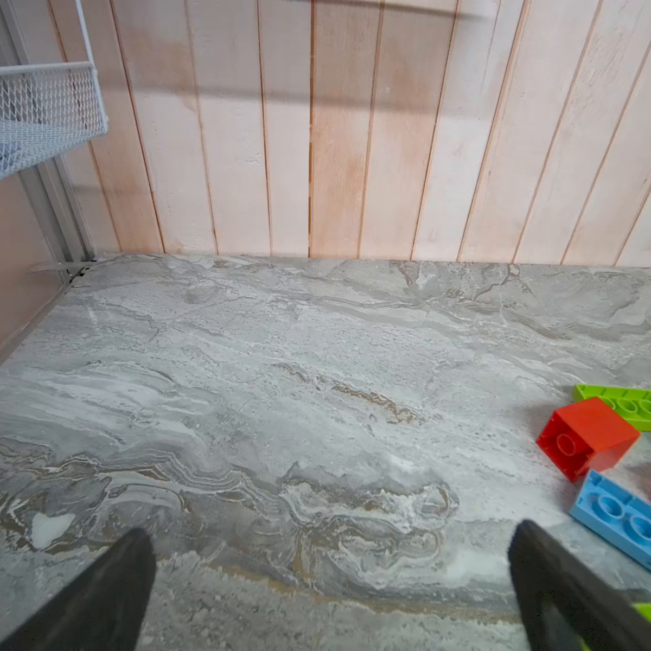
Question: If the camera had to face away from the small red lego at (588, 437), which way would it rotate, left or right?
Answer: Left

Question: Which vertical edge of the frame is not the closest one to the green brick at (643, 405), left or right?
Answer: Left

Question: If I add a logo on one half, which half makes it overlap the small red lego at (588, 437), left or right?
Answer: Right

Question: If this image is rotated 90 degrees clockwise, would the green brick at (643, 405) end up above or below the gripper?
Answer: Below

